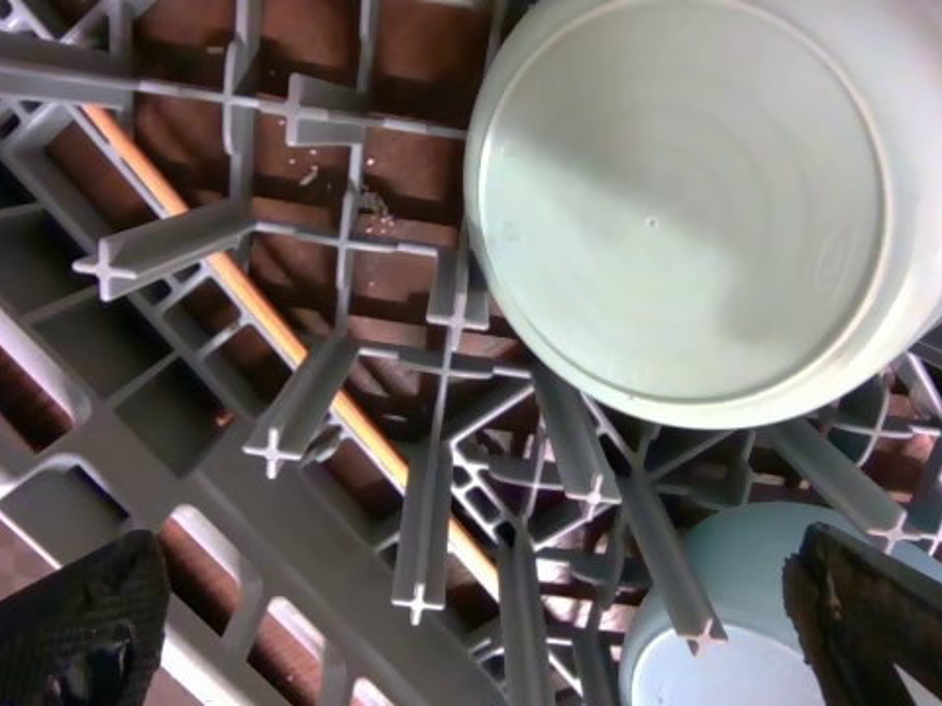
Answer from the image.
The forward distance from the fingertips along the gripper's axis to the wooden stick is 116 mm.
